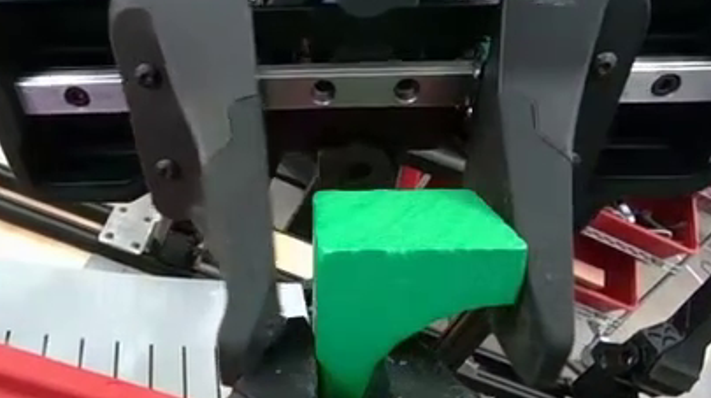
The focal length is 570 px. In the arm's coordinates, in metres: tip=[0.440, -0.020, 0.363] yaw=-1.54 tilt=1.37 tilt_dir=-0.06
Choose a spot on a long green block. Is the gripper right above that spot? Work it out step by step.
Long green block: at (418, 249)
Where the gripper would land: (333, 344)
Error right in the picture: about -0.002 m
Error up in the picture: about -0.012 m (measured in the arm's xy plane; from this camera angle, the point appears above the landing spot)
Picture right, in the arm's axes = (cos(yaw), sin(yaw)) = (cos(-1.54), sin(-1.54)) = (0.031, -1.000)
Picture up, in the arm's axes = (-sin(yaw), cos(yaw)) = (1.000, 0.031)
Move = error right * picture right + error up * picture up = -0.002 * (0.031, -1.000) + (-0.012) * (1.000, 0.031) = (-0.012, 0.002) m
Goal = tip + move = (0.440, -0.020) + (-0.012, 0.002) = (0.428, -0.018) m
Length of the move = sqrt((-0.012)^2 + 0.002^2) = 0.012 m
Lined up (within 0.02 m)? 0.012 < 0.02, so yes
